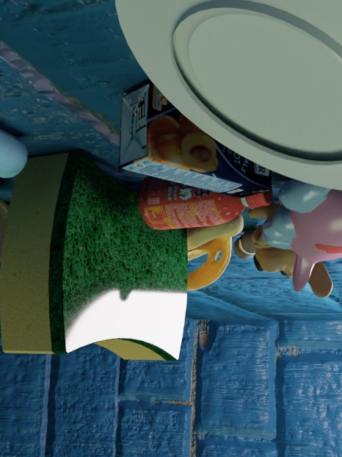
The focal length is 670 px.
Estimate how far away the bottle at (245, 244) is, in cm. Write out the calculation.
Edges: (245, 231), (245, 259)
Physical size: about 4.2 cm
Apparent size = 259 - 231 = 28 px
Distance from the camera = focal length * physical size / apparent size = 670 * 4.2 / 28 = 100.5 cm
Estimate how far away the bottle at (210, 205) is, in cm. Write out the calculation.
Edges: (140, 187), (271, 203)
Physical size: about 13.8 cm
Apparent size = sqrt((271 - 140)^2 + (203 - 187)^2) = 132 px
Distance from the camera = focal length * physical size / apparent size = 670 * 13.8 / 132 = 70.0 cm
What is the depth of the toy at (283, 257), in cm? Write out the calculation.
Edges: (253, 209), (322, 298)
Physical size: about 14.3 cm
Apparent size = sqrt((322 - 253)^2 + (298 - 209)^2) = 113 px
Distance from the camera = focal length * physical size / apparent size = 670 * 14.3 / 113 = 84.8 cm
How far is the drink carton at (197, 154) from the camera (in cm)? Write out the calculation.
Edges: (133, 88), (270, 190)
Physical size: about 13.6 cm
Apparent size = sqrt((270 - 133)^2 + (190 - 88)^2) = 171 px
Distance from the camera = focal length * physical size / apparent size = 670 * 13.6 / 171 = 53.3 cm
